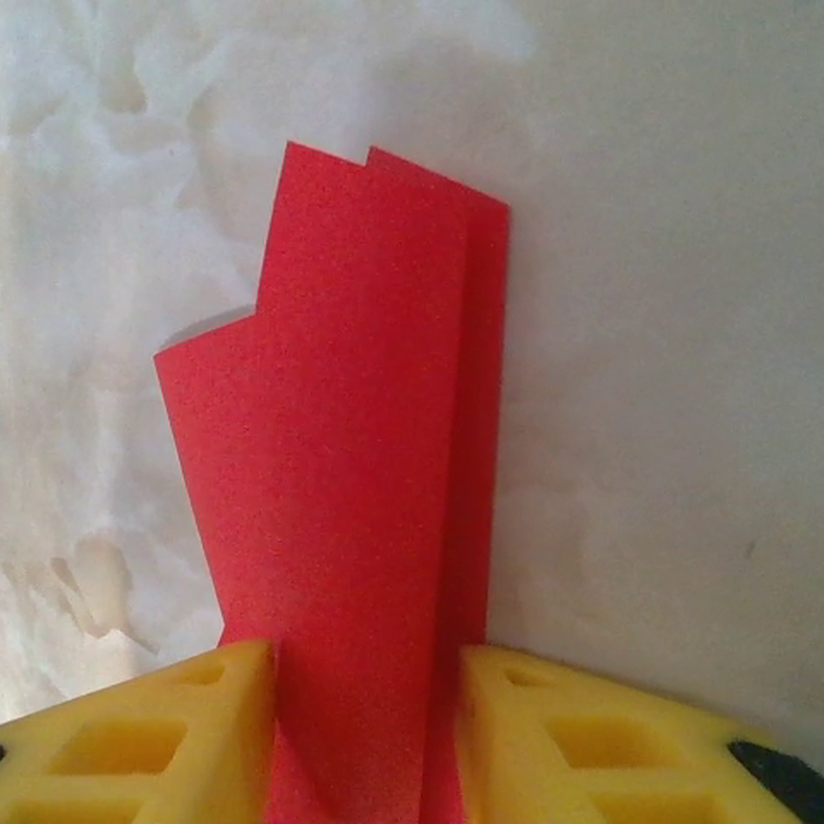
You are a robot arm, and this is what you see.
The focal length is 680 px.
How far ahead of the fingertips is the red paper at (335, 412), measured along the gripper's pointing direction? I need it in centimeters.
1.4 centimeters.
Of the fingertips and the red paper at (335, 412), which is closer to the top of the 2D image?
The red paper at (335, 412).
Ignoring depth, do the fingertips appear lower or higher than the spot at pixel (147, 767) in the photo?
Higher.
